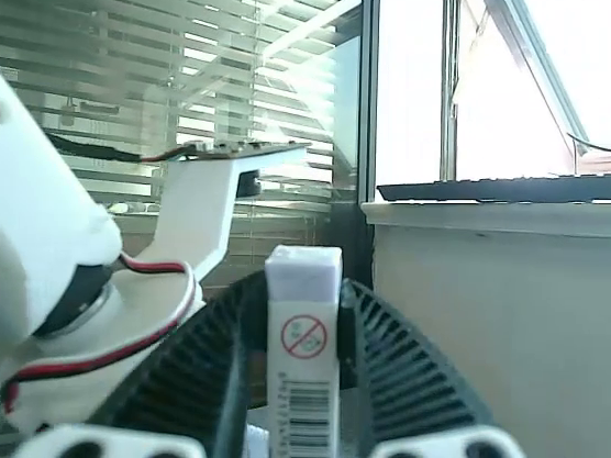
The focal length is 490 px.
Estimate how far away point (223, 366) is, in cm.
9.3
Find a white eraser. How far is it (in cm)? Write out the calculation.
Pixel: (303, 353)
Endpoints: (267, 352), (336, 352)
Span in pixels = 336 - 267 = 69 px
Physical span: about 1.6 cm
Distance = focal length * physical span / span in pixels = 490 * 1.6 / 69 = 11.4 cm
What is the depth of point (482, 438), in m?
0.076
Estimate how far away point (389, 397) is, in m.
0.087
